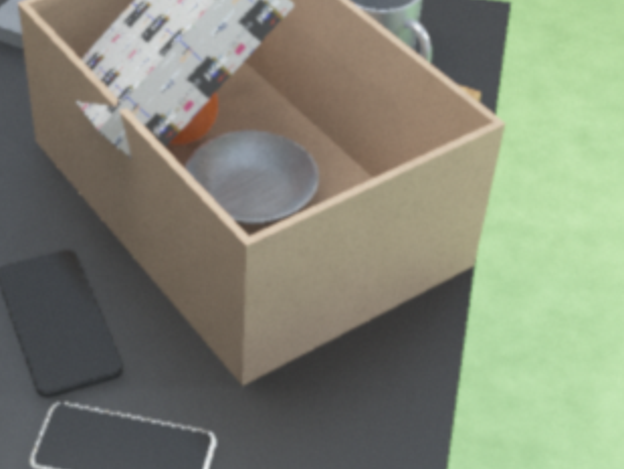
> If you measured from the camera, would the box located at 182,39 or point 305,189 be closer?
the box located at 182,39
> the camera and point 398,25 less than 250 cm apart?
yes
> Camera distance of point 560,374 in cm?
209 cm
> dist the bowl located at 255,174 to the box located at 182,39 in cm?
23 cm
